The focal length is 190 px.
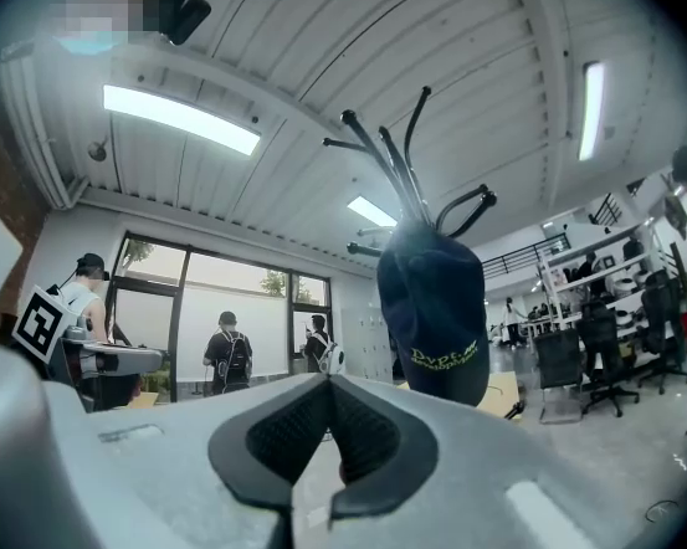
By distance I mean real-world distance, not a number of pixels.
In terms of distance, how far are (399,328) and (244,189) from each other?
2280 mm

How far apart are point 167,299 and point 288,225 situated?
1966mm

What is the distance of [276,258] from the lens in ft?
9.777

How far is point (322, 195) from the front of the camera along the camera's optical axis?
7.042 feet

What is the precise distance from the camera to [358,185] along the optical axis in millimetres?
2043

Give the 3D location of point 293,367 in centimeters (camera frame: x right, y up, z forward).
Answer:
(-79.1, -149.4, 275.7)

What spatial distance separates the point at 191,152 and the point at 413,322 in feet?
7.240

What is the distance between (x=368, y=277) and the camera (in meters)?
4.414

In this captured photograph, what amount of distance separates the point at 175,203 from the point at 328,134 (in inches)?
80.83

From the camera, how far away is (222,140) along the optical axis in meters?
1.007

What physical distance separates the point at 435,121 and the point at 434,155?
1.315ft

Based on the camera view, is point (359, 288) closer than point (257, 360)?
No

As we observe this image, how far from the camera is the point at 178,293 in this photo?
6.329 ft

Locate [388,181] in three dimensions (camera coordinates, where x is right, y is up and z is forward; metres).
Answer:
(0.456, 0.932, 1.773)

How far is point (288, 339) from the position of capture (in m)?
2.854

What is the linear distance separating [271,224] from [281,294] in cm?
120.6

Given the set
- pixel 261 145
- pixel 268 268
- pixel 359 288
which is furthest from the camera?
pixel 359 288

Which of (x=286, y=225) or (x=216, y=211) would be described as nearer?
(x=216, y=211)

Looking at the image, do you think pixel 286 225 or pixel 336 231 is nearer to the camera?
pixel 286 225

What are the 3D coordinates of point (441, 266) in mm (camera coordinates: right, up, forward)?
(103, 9, 187)

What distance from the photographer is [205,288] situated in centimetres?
222.8

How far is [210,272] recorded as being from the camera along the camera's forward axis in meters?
2.338

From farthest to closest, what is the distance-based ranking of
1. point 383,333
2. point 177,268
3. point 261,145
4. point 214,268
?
point 383,333, point 214,268, point 177,268, point 261,145
